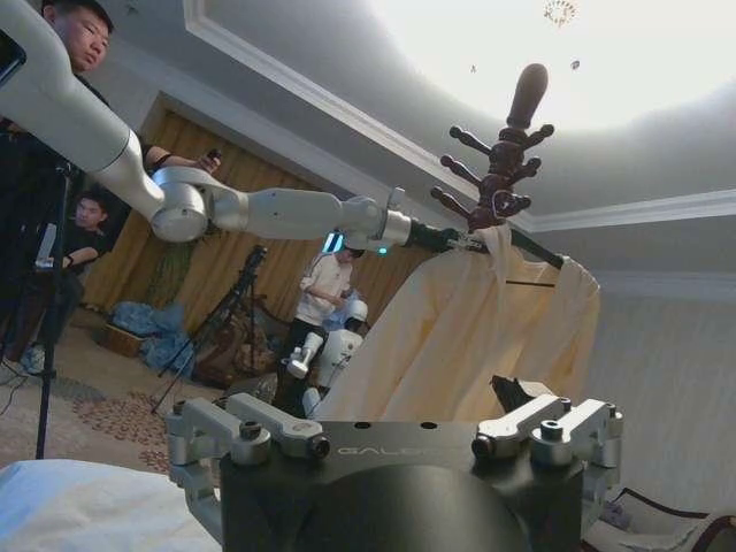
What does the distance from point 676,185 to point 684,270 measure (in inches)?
49.56

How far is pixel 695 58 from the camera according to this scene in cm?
196.2

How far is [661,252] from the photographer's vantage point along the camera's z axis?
3.633m

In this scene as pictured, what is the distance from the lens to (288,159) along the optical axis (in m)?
4.628

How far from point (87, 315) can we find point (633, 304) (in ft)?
17.464

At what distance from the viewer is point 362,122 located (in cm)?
380.2

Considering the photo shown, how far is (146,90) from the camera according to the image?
4178mm

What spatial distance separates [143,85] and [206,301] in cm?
219.0

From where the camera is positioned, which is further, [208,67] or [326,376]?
[208,67]

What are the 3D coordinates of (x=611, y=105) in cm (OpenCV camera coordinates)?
(135.8, -95.0, 244.2)

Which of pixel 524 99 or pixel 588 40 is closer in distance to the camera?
pixel 524 99

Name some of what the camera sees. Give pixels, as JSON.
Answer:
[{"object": "ceiling light", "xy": [560, 13]}]

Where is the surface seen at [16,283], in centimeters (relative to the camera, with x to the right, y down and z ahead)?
(-131.0, 1.9, 168.2)

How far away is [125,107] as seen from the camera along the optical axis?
13.536ft

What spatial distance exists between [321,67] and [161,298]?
2.793m

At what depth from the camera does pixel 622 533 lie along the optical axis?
3.019 m

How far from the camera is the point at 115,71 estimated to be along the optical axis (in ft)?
13.428

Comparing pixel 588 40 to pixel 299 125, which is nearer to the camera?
pixel 588 40
